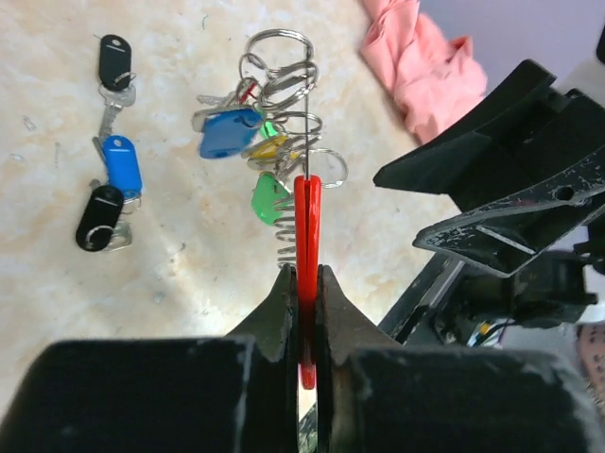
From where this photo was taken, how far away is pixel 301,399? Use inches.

3.5 inches

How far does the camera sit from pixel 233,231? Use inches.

12.8 inches

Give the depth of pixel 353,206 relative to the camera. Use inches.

16.9 inches

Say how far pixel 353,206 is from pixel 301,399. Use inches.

13.8 inches

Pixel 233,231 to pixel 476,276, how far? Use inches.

14.8 inches

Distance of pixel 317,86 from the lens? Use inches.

16.9 inches

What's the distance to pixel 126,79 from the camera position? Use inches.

11.2 inches

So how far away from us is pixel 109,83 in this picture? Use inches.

10.9 inches

